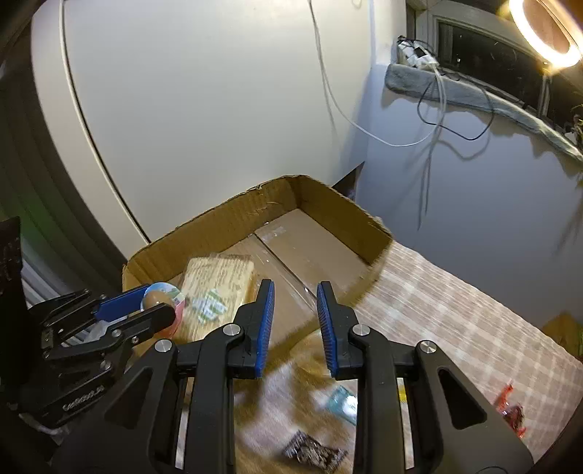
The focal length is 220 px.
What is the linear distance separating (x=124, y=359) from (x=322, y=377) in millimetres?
164

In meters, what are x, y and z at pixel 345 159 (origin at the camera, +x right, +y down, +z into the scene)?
(0.141, -0.188, 0.572)

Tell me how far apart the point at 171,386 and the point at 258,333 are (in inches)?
1.52

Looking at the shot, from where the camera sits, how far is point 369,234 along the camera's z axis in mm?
230

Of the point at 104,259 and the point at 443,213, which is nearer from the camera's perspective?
the point at 104,259

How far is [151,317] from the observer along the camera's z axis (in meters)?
0.120

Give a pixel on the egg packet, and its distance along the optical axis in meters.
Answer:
[163, 295], 0.143 meters

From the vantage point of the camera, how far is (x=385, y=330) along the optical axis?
19.7cm

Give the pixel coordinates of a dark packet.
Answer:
(313,453)

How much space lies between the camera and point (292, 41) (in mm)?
268

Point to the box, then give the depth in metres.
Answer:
(226, 219), 0.270 metres

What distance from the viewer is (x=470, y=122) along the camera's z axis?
1.202 feet

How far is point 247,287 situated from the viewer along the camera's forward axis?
0.209m

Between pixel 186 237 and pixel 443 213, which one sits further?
pixel 443 213

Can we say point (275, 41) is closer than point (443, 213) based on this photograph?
Yes

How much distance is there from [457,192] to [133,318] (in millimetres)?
696

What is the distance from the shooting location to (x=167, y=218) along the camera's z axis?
27.2 centimetres

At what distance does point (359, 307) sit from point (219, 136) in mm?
278

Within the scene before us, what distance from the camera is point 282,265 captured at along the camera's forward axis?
261mm

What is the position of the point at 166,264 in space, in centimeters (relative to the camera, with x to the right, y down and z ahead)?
(-15.5, 4.2, 24.2)
